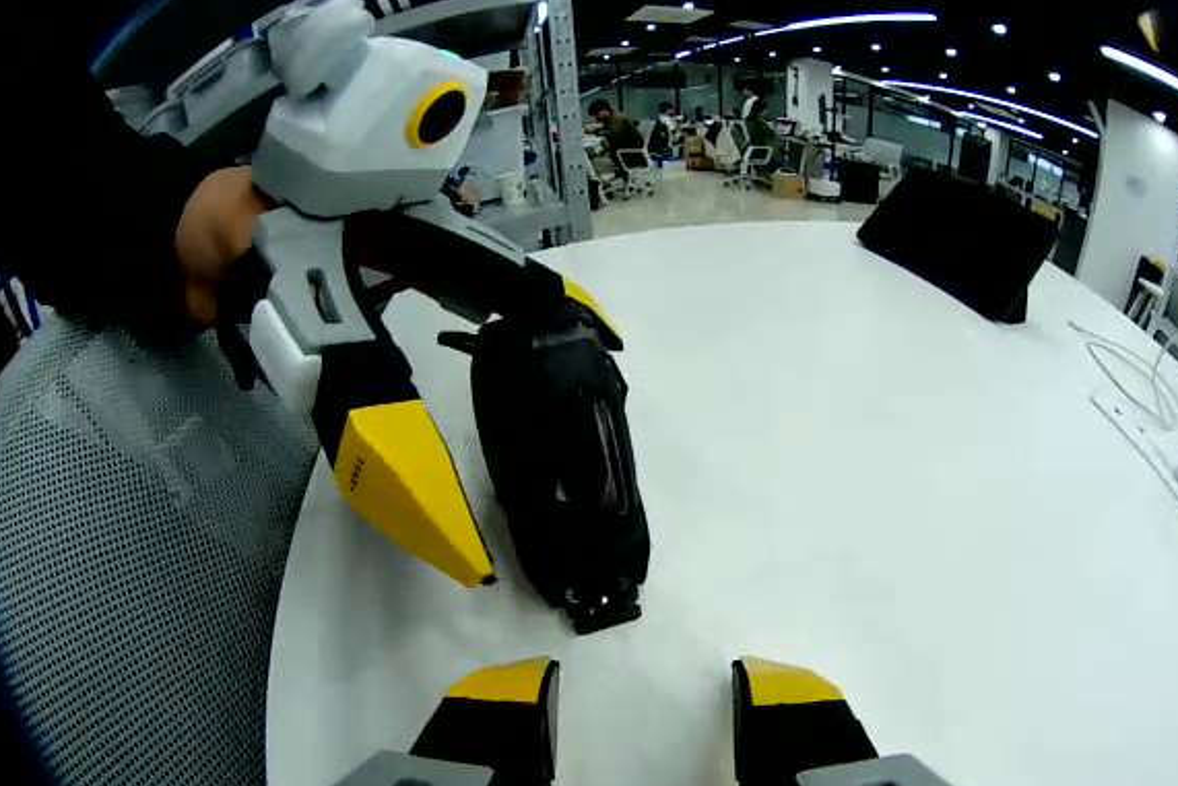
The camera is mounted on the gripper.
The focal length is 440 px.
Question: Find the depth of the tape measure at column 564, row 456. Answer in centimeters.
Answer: I'd say 12.1 centimeters.

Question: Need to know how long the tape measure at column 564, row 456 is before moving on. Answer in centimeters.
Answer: Looks like 10.5 centimeters.

